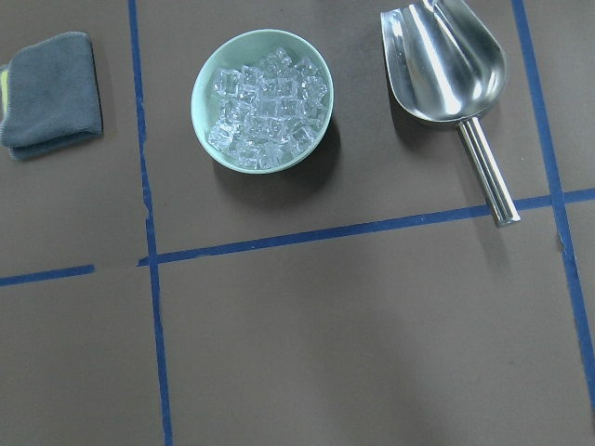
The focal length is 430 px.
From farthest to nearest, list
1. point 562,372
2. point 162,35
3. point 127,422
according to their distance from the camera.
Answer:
point 162,35 > point 127,422 > point 562,372

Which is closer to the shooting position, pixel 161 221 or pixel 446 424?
pixel 446 424

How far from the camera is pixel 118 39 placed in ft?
1.623

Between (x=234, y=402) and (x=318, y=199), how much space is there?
22.0cm

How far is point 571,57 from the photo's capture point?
0.391 m

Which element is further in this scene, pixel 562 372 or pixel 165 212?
pixel 165 212

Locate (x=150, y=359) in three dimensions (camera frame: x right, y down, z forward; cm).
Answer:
(-15.6, 14.5, 45.3)

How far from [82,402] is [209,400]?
14.9 centimetres

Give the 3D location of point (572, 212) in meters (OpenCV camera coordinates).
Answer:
(0.243, -0.008, 0.380)

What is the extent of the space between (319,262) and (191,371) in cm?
17.4

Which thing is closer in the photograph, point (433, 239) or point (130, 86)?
point (433, 239)

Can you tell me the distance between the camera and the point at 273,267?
0.433m

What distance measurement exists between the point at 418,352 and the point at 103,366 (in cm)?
33.0

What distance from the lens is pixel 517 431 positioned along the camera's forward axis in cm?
37.4

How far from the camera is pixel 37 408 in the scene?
1.564 ft

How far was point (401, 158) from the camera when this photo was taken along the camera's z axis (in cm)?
41.6

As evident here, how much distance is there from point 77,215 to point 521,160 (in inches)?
18.33

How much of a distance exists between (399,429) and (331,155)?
26.7cm

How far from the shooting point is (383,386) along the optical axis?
0.401m

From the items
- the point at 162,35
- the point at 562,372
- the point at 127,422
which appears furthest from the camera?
the point at 162,35

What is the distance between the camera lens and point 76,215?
48.7 centimetres

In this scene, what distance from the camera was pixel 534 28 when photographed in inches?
15.77

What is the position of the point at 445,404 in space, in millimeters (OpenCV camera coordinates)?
(133, 166, 389)
